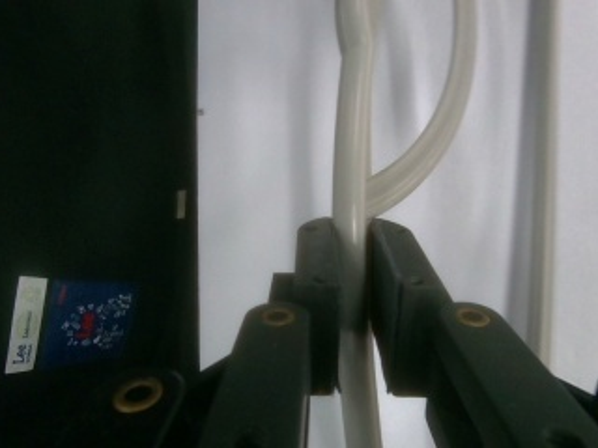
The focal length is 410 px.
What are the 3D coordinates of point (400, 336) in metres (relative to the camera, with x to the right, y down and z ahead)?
(0.019, 0.021, 0.073)

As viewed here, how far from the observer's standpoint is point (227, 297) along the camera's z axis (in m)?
0.170

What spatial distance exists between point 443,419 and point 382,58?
0.503 ft

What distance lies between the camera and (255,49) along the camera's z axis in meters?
0.187

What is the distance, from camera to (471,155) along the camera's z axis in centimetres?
16.5

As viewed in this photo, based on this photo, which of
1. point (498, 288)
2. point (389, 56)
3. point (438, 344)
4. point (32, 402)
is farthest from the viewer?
point (32, 402)

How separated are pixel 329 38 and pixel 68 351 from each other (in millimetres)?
203

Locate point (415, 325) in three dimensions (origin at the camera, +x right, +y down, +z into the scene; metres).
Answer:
(0.021, 0.018, 0.072)

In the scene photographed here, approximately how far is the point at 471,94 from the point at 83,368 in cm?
23.7

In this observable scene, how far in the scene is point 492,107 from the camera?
0.547ft

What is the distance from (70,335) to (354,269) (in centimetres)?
18.5

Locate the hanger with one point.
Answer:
[352,168]

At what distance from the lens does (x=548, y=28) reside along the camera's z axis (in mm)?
168

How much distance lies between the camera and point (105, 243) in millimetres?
218

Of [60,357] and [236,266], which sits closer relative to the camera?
[236,266]

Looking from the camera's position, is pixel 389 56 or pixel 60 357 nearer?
pixel 389 56

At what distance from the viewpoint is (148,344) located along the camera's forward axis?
240 millimetres

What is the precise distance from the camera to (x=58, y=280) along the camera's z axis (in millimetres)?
207
